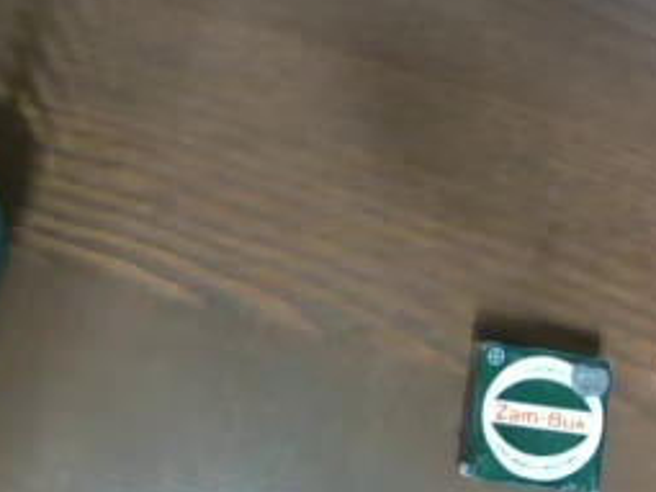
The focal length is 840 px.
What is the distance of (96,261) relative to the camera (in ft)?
1.371

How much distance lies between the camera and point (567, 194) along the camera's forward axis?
1.383 ft

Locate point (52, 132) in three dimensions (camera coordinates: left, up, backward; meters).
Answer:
(0.137, 0.056, -0.430)

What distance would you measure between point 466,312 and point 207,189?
14.3cm

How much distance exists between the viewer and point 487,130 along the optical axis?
42.8cm

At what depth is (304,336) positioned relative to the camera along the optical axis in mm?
410

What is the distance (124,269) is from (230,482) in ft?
0.379

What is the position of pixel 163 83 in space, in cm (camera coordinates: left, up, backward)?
(8.3, 8.2, -43.5)

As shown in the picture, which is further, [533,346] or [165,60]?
[165,60]

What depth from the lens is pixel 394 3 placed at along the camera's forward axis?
17.39 inches

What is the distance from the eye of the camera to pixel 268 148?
0.428 m

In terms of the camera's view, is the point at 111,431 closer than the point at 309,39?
Yes

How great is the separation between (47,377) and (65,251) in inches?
2.43

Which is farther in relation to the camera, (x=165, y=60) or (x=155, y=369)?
(x=165, y=60)

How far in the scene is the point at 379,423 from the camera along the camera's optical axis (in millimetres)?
401

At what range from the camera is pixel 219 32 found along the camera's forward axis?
44.0 centimetres

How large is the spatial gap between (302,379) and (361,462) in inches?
1.92

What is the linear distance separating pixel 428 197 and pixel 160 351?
5.99 inches

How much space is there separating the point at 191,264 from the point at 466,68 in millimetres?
173

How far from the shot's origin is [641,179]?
423 mm

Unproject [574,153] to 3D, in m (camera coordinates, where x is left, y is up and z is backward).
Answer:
(-0.128, 0.048, -0.426)
